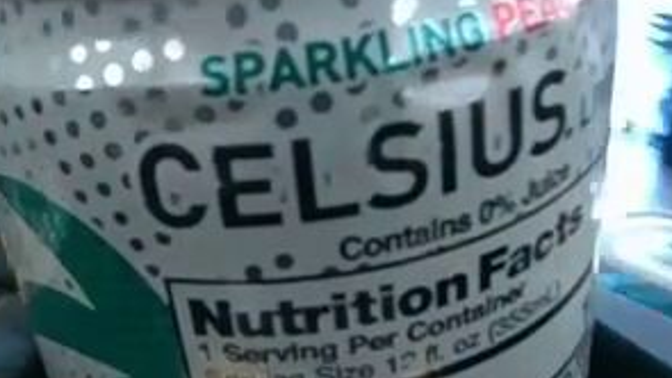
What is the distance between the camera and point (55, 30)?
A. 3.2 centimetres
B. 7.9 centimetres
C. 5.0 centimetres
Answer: C
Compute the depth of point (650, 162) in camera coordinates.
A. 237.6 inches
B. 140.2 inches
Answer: B
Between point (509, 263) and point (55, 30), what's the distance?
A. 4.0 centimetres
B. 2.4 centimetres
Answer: A
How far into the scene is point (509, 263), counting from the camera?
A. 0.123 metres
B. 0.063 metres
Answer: B
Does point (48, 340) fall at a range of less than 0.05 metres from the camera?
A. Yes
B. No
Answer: B
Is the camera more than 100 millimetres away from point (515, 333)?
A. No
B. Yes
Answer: A
